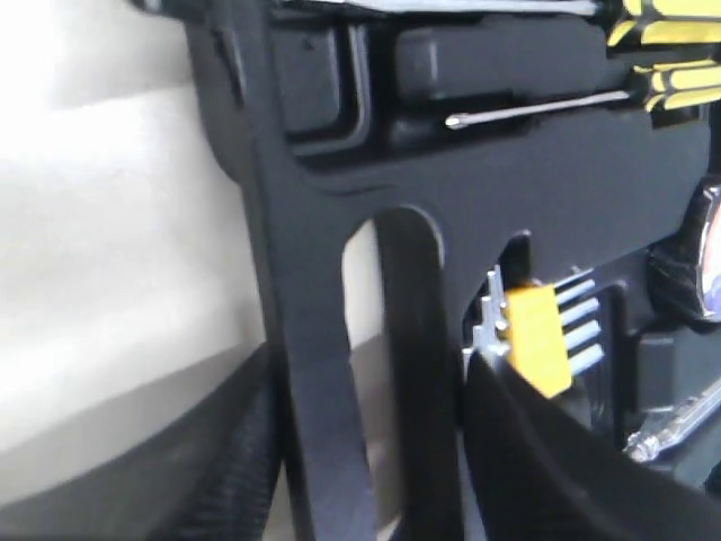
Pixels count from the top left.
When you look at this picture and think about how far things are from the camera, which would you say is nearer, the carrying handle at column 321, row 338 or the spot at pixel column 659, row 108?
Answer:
The carrying handle at column 321, row 338
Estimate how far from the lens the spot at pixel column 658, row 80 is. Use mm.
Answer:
About 170 mm
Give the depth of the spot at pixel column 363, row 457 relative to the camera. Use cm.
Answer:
About 10.8 cm
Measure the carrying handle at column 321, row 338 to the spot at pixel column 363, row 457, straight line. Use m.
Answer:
About 0.026 m
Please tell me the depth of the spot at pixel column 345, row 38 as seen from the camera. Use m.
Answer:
About 0.120 m
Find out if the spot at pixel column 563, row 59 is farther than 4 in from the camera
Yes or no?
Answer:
Yes
